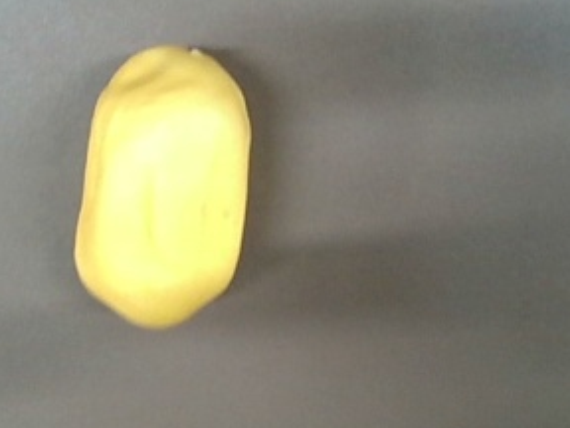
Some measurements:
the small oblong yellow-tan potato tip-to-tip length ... 90 mm
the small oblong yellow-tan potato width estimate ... 52 mm
